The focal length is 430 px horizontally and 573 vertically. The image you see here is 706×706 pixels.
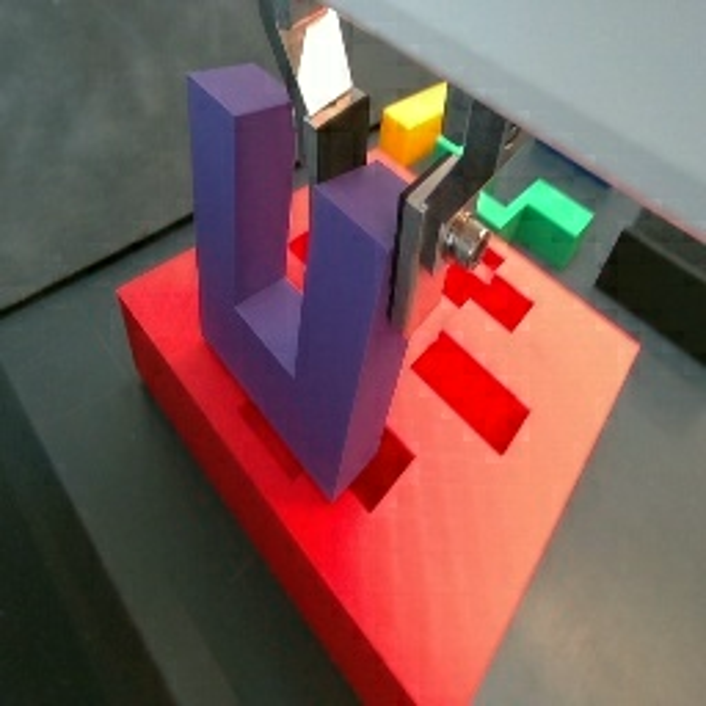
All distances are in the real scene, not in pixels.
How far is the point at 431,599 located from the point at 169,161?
0.32 meters

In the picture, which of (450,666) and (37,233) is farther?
(37,233)

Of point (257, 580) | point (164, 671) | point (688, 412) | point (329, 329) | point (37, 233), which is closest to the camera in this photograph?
point (329, 329)

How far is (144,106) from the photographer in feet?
1.13

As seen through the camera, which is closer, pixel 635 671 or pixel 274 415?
pixel 274 415

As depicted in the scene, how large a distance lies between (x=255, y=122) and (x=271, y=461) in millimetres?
109

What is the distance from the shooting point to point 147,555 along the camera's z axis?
0.22m

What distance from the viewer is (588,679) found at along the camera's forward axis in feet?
0.71

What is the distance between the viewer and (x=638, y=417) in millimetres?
318

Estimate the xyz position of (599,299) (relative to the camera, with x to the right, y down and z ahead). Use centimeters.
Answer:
(23.3, -3.9, 39.2)

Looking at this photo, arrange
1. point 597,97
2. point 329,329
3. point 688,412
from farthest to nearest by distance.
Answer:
point 688,412, point 329,329, point 597,97

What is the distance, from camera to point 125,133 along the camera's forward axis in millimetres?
335

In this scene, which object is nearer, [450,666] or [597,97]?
[597,97]

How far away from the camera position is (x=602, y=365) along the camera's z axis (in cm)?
26.2

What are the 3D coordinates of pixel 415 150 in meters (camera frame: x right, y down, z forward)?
(0.077, -0.169, 0.472)

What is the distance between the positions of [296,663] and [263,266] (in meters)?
0.14

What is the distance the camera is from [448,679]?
16.0 centimetres

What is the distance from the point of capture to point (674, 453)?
304 millimetres

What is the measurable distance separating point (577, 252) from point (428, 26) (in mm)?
419

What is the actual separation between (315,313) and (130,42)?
11.81 inches

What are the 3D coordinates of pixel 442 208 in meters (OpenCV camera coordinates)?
(0.026, -0.029, 0.114)

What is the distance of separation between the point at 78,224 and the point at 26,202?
32 millimetres

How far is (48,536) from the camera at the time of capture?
219 millimetres
